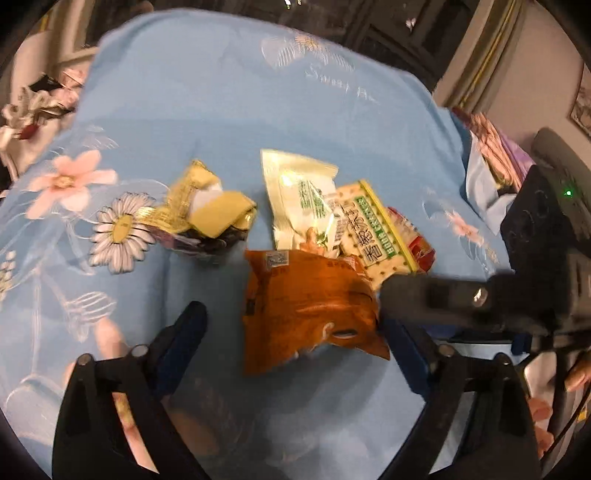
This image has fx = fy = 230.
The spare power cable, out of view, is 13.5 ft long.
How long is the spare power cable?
13.5 ft
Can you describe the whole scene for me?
Several colorful packets and wrappers sit together on a light blue cloth printed with flowers. Black gripper parts reach in from the bottom and right, and some fingers show near the right edge. Behind the cloth there are piled fabrics, a curtain and a dark piece of furniture or window frame.
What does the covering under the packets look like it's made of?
It looks like thin woven fabric, like a bedsheet.
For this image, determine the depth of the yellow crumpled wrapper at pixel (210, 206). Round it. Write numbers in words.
eleven centimetres
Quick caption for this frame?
A wrist or gripper camera looks at a small group of snack-type packets and wrappers on a blue floral cloth, with black gripper fingers in the foreground.
